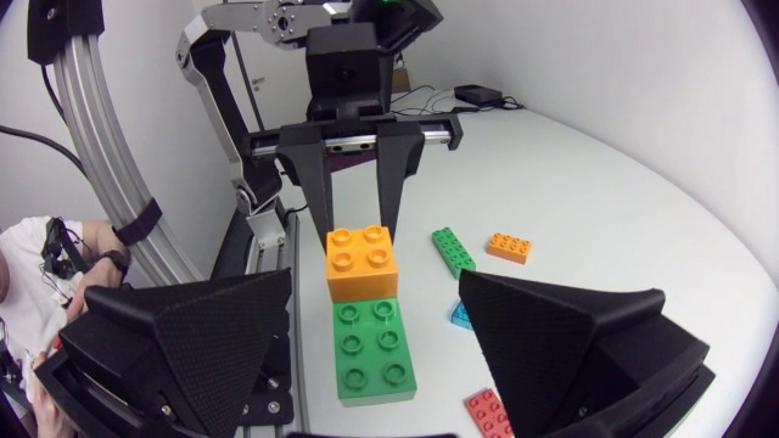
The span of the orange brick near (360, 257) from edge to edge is 3.1 cm.
